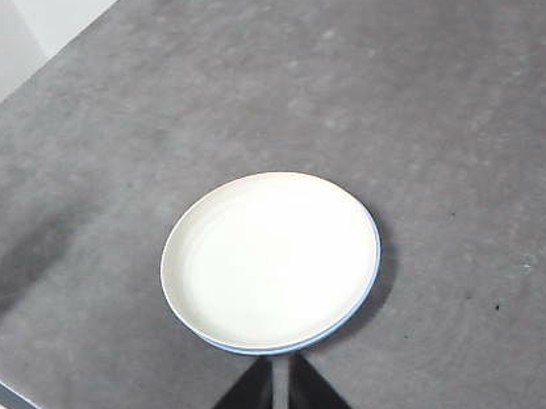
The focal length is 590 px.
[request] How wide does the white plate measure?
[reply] ~8.2 in
